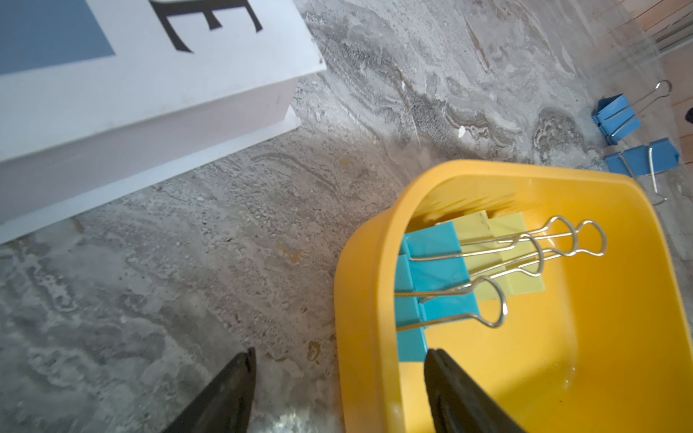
how far left right up down to get on the shallow yellow plastic tray located at 585,364

Right by 19.6cm; down by 9.7cm.

Give the depth of the shallow yellow plastic tray located at 585,364 relative to the camera.

19.4cm.

